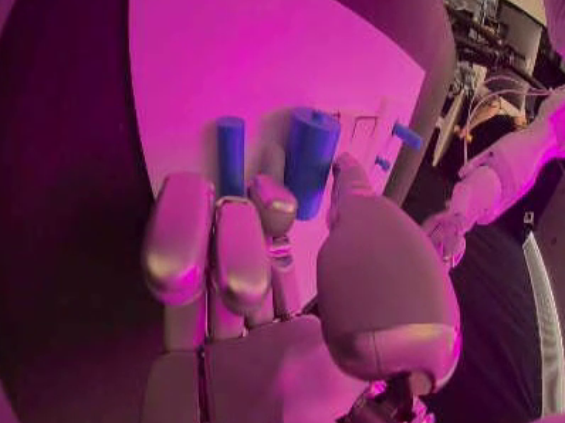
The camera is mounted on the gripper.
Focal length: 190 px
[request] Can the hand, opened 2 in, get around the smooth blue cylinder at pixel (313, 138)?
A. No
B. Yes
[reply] B.
